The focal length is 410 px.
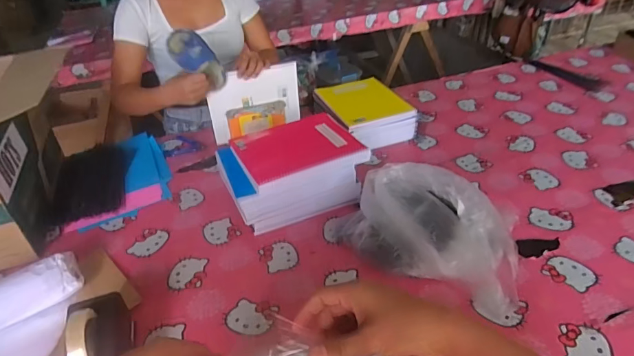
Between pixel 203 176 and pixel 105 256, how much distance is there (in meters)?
0.316

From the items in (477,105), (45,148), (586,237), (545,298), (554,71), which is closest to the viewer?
(545,298)

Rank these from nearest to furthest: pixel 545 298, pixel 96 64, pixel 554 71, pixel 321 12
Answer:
pixel 545 298 < pixel 554 71 < pixel 96 64 < pixel 321 12

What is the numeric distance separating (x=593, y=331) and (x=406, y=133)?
0.651 metres

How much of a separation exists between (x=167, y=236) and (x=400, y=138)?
665mm

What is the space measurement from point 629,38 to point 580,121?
2.269 ft

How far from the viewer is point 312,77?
260.1 centimetres

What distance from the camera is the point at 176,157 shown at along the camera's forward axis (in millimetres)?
1197

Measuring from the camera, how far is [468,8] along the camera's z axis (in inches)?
102.93

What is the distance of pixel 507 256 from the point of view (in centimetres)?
71.3

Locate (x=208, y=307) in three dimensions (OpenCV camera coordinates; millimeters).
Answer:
(-197, 235, 752)

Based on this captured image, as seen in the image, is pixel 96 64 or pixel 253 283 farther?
pixel 96 64

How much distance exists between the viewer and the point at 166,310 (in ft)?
2.467

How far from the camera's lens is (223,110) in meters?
1.161

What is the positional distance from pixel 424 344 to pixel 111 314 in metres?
0.524

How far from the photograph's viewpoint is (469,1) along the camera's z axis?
8.470 ft

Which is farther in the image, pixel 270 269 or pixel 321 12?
pixel 321 12

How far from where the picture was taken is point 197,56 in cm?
101.5

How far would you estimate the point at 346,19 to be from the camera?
2363 mm

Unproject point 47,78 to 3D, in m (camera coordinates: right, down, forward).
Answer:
(-0.541, -0.201, 0.831)

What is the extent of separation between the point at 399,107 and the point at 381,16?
146.2cm

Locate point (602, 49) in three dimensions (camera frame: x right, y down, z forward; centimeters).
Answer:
(113.6, -51.3, 164.9)

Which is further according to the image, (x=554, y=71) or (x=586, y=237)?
(x=554, y=71)
